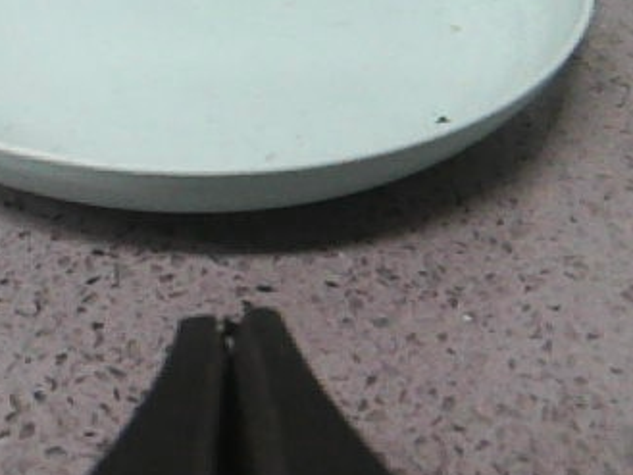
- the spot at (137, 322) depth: 7 inches
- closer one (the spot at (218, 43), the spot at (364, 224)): the spot at (364, 224)
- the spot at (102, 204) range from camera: 7 inches
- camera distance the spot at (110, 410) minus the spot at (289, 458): 3 inches
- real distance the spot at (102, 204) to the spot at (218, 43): 3 inches
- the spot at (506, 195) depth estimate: 8 inches
